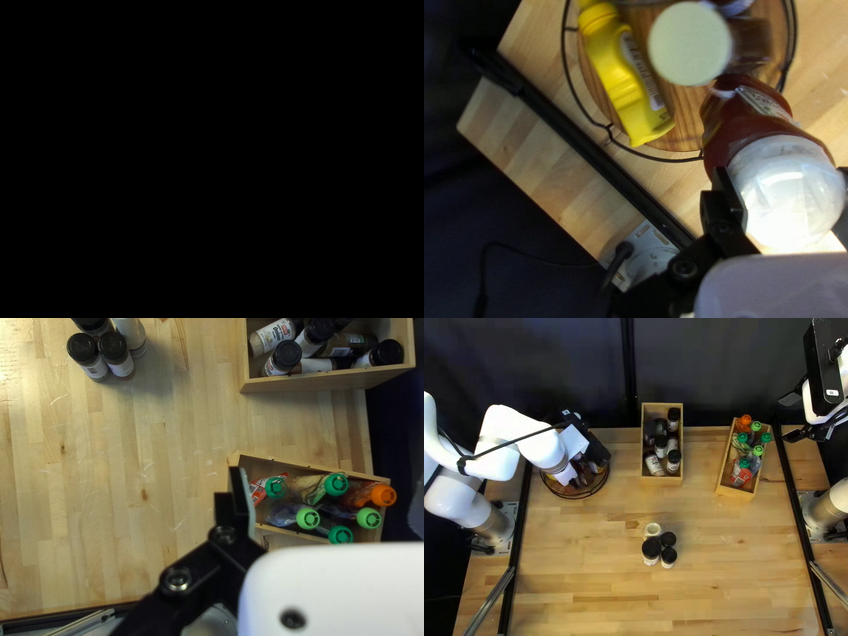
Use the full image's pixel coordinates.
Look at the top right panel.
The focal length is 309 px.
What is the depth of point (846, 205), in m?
0.14
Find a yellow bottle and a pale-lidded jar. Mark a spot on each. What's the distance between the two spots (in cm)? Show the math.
Yellow bottle: at (627, 76), depth ≈ 28.3 cm
Pale-lidded jar: at (690, 44), depth ≈ 13.8 cm
Offset in the image plane ≈ 5.0 cm
Depth offset = 28.3 - 13.8 = 14.5 cm
Straight-line distance = sqrt(offset in the image plane^2 + depth offset^2) = sqrt(5.0^2 + 14.5^2) = 15.3 cm
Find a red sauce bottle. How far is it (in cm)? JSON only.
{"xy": [752, 118], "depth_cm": 16.5}
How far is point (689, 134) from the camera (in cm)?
36.0
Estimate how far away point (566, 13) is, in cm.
37.2
